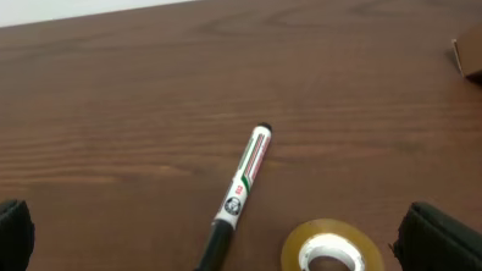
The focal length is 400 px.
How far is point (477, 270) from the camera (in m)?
0.068
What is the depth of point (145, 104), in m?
0.405
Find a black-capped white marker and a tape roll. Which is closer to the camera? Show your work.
Black-capped white marker: at (226, 219), depth: about 26.0 cm
Tape roll: at (323, 237), depth: about 23.2 cm
Compare the depths: 23.2 < 26.0
Closer to the camera: tape roll
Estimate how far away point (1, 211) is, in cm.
8.6
